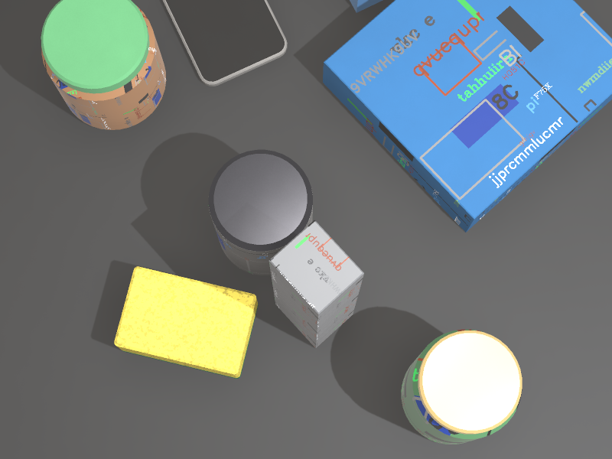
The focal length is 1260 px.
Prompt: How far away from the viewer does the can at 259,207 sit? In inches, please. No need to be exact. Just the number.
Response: 35

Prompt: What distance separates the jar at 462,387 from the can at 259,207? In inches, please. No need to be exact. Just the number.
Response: 7

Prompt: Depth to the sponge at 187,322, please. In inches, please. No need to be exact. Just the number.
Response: 37

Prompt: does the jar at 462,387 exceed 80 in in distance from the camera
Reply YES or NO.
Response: NO

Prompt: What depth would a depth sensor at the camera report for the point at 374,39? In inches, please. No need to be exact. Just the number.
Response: 38

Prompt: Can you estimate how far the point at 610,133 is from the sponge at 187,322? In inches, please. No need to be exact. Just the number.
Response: 15

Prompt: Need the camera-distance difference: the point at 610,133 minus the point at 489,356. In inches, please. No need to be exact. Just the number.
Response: 7

